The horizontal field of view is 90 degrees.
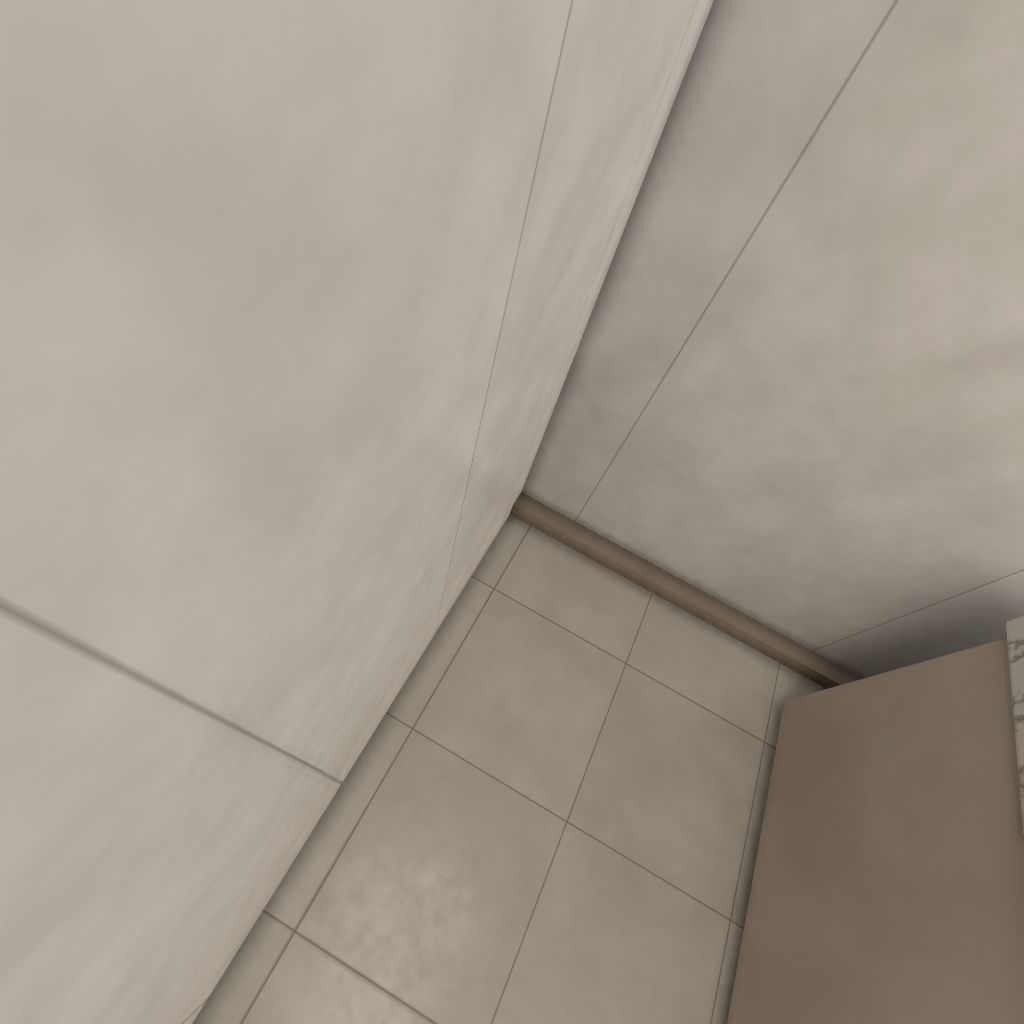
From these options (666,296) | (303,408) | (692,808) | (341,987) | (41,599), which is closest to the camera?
(41,599)

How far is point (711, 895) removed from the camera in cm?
124.2

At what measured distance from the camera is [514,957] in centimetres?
111.0

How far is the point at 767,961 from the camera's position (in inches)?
42.86

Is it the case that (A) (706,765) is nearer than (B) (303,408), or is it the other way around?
(B) (303,408)

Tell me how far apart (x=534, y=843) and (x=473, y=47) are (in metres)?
1.42

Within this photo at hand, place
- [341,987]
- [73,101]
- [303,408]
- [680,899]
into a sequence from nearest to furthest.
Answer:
[73,101]
[303,408]
[341,987]
[680,899]

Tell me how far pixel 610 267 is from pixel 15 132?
3.254 feet

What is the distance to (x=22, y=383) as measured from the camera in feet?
0.45

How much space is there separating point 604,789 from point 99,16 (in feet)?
4.92

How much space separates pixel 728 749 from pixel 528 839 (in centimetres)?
62.0

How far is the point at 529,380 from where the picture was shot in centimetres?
81.2

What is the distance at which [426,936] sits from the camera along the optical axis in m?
1.10

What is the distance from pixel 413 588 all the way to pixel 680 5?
78.0cm

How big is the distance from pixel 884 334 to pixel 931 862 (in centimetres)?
91.2

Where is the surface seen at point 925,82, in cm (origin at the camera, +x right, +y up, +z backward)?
(51.0, 53.0, -62.3)

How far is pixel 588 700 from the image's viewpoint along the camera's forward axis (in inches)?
56.02

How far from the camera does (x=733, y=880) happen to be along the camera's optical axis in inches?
49.92

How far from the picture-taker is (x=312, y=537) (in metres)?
0.36

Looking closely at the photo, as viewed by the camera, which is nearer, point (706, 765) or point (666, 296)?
point (666, 296)

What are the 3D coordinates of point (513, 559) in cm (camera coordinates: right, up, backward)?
(0.5, -15.0, -160.0)

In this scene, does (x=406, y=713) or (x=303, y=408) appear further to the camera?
(x=406, y=713)

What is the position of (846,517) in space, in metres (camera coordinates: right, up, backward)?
(0.762, -0.013, -1.150)
